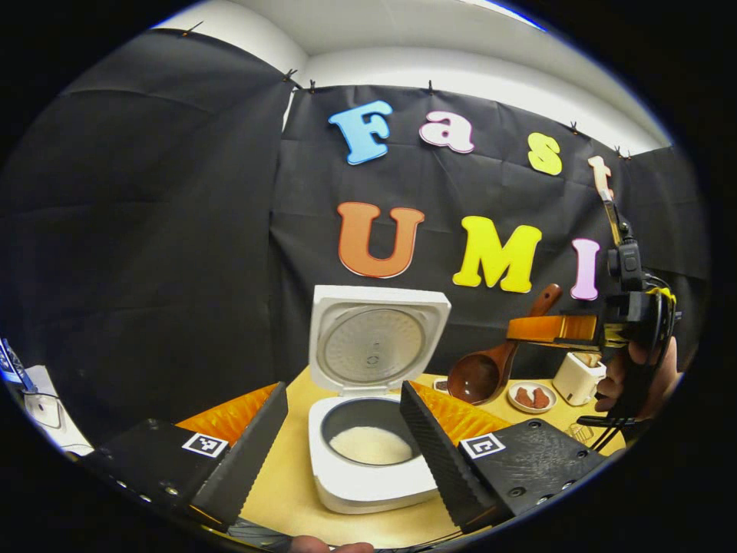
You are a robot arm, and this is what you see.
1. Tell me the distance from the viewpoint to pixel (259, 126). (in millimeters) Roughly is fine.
671 millimetres
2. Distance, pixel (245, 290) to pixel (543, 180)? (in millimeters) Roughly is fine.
1239 millimetres
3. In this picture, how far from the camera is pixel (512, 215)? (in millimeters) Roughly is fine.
782 millimetres
